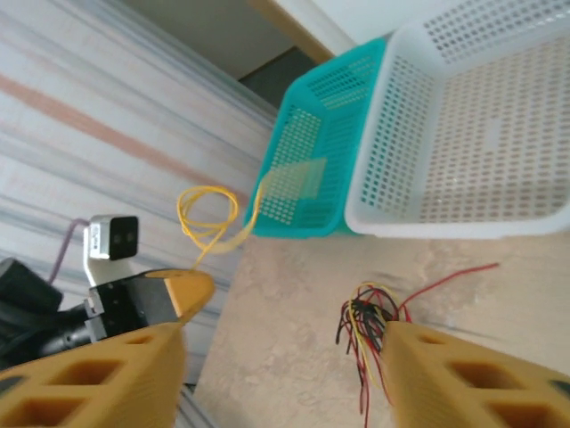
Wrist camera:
**Question:** Let me know the depth of the surface at <215, 213>. Report lengths in millimetres. No need to be exact.
**Answer:** 898 millimetres

**Question:** What is the distance between the camera and the surface at <166, 298>? Report lengths in millimetres. No need to be exact.
**Answer:** 299 millimetres

**Question:** From the camera's point of view, is the surface at <83, 81> or the surface at <420, 374> farther away?
**Answer:** the surface at <83, 81>

**Question:** What's the difference between how far the surface at <343, 144> is and how far the surface at <561, 259> is from the camera? Report lengths in millimetres. No need to be exact.
**Answer:** 349 millimetres

**Question:** Depth to the surface at <292, 98>, please. Report lengths in millimetres. No need to be exact.
**Answer:** 752 millimetres

**Question:** Judging from the image, how far is the surface at <561, 259> from the surface at <166, 298>? Report lengths in millimetres. No need to be exact.
**Answer:** 391 millimetres

